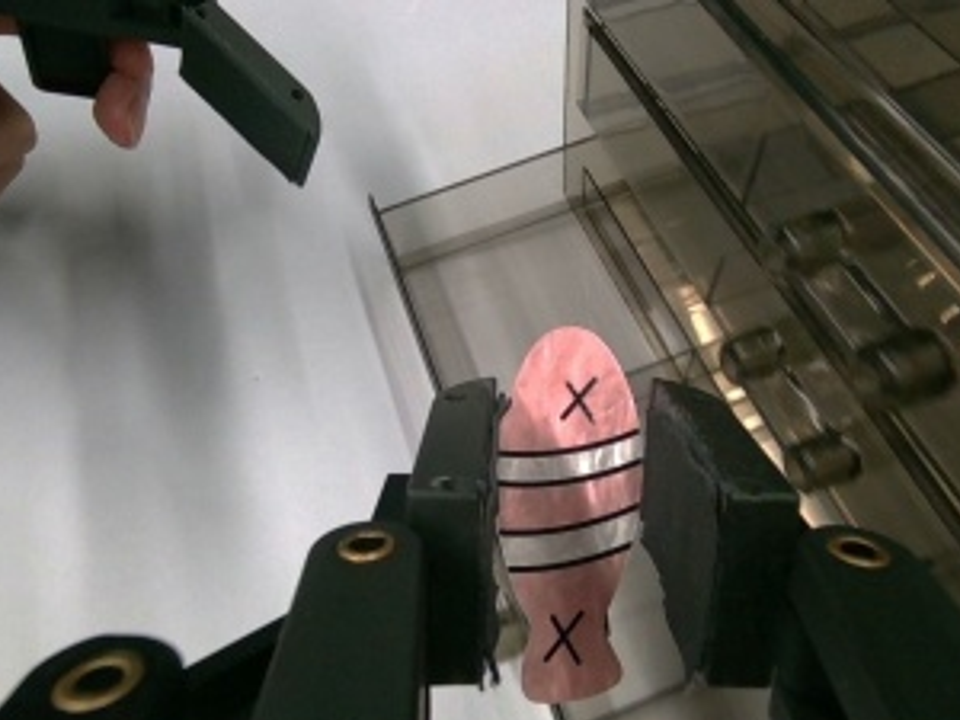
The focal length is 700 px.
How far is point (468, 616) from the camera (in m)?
0.069
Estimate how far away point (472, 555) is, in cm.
6.9
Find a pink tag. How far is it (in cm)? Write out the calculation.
Position in the image: (571, 440)
Opposite edges: (569, 328), (569, 699)
Size in the image = 699 - 328 = 371 px
Actual size: about 4.8 cm
Distance = focal length * actual size / size in the image = 700 * 4.8 / 371 = 9.1 cm
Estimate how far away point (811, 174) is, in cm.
11.8
